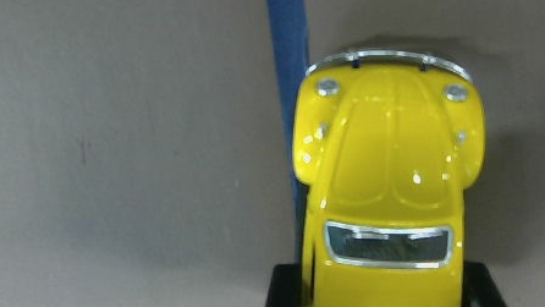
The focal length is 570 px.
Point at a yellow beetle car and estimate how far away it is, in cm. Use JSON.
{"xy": [389, 143], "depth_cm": 12.9}
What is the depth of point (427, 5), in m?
0.15
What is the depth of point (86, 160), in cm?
16.3
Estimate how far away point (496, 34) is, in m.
0.16
